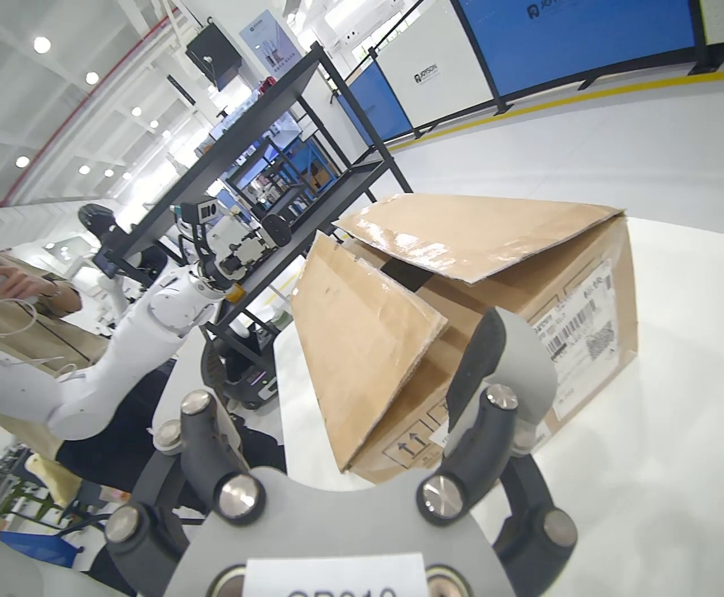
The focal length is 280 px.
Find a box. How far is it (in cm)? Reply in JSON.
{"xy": [383, 361], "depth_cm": 18.0}
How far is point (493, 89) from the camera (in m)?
2.349
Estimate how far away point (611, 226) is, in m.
0.161
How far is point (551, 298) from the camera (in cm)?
16.9
